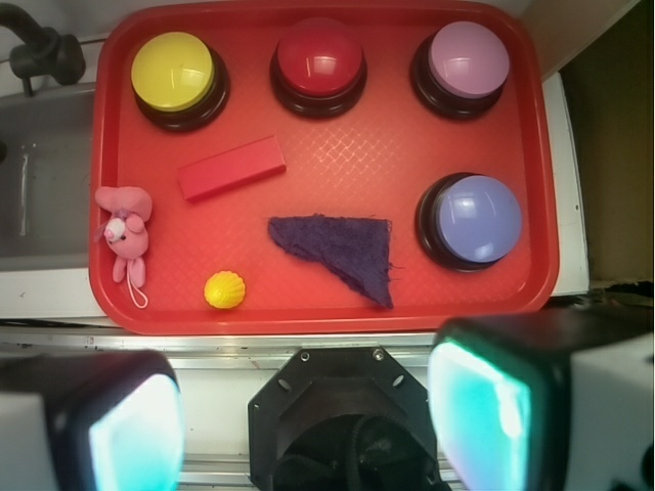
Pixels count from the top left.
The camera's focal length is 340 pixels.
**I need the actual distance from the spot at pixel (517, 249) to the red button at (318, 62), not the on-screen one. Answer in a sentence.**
Taking depth into account, the spot at pixel (517, 249) and the red button at (318, 62) are 24.5 centimetres apart.

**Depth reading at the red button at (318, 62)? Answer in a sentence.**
As far as I can tell, the red button at (318, 62) is 28.2 centimetres from the camera.

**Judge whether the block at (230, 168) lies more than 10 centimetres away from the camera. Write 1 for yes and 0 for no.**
1

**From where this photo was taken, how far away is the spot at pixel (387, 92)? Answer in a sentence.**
As far as I can tell, the spot at pixel (387, 92) is 31.2 centimetres from the camera.

